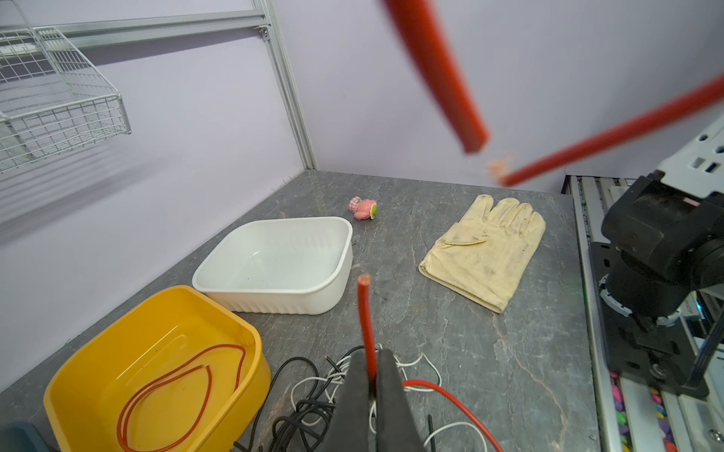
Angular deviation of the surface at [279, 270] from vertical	88°
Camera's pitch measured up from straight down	55°
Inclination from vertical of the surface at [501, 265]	90°
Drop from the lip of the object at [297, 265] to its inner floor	6 centimeters
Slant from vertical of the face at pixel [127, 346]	11°
